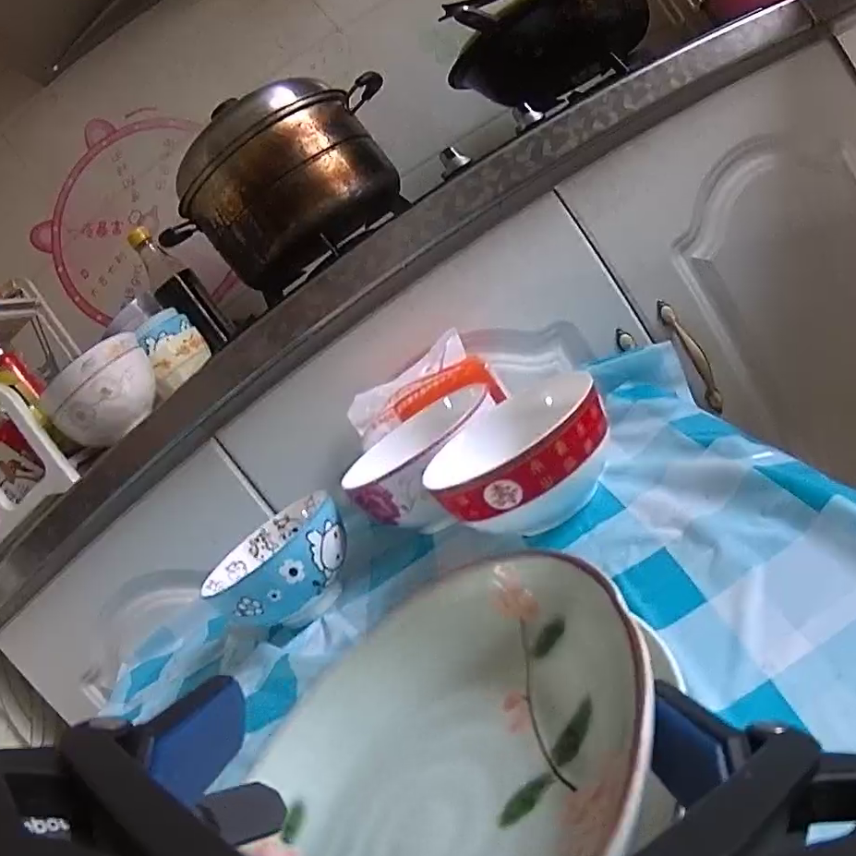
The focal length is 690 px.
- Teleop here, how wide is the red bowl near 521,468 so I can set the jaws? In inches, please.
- I'd put it at 3.8 inches.
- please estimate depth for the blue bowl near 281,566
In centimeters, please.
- About 41.6 centimeters from the camera.
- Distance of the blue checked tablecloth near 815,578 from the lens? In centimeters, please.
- Roughly 19.9 centimeters from the viewpoint.
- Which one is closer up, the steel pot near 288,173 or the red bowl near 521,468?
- It looks like the red bowl is nearer.
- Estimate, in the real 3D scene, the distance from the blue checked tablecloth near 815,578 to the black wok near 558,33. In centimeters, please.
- About 69.6 centimeters, straight-line.
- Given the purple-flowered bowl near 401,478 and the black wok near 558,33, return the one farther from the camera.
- the black wok
